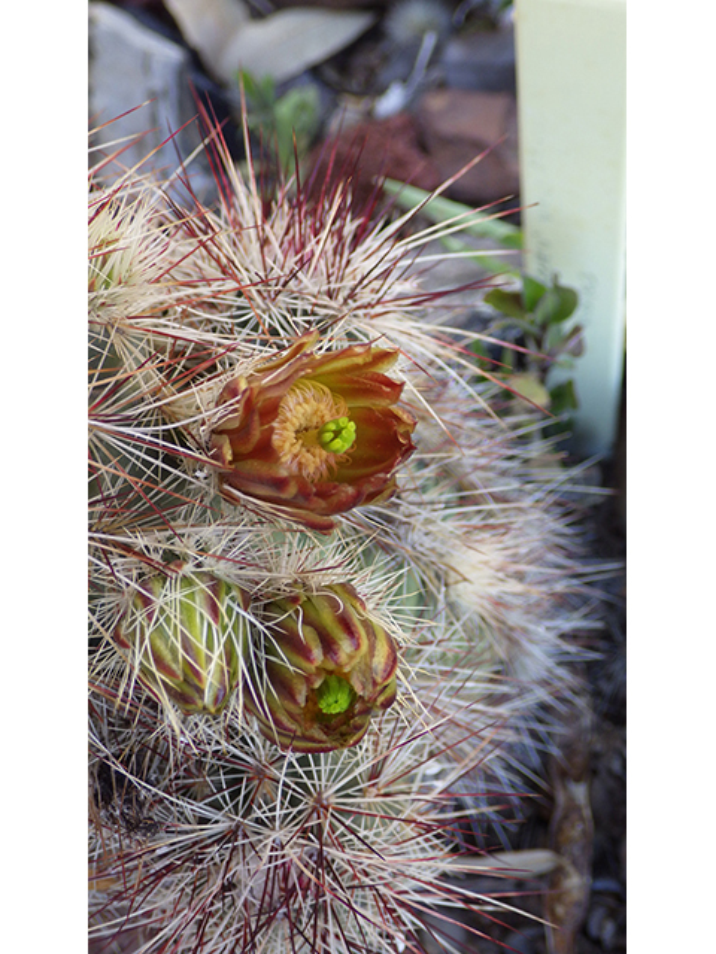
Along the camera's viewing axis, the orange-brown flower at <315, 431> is 6.1 inches out.
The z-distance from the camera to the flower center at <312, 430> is 6.1 inches.
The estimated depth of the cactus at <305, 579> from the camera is 6.4 inches.
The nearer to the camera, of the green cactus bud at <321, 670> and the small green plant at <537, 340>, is the green cactus bud.
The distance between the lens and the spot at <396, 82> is 12.3 inches.
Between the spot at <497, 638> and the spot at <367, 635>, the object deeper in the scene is the spot at <497, 638>.
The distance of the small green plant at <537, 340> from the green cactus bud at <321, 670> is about 5.1 inches.
